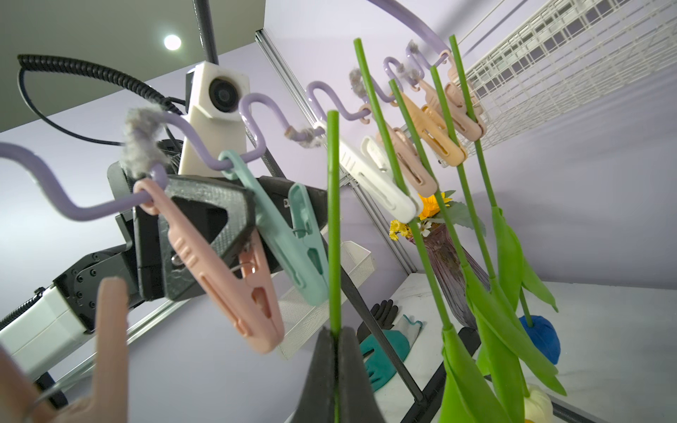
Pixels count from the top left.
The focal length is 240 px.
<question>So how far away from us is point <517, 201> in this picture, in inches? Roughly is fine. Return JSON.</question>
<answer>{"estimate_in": 18}</answer>
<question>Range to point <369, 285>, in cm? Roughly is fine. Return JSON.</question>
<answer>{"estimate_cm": 80}</answer>
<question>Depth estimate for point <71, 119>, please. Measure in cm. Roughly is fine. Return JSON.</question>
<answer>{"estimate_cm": 60}</answer>
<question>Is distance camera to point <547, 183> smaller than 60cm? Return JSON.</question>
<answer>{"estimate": true}</answer>
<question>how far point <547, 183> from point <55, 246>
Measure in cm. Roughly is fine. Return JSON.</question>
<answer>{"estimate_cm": 103}</answer>
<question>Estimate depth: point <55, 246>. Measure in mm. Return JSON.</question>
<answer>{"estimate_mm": 552}</answer>
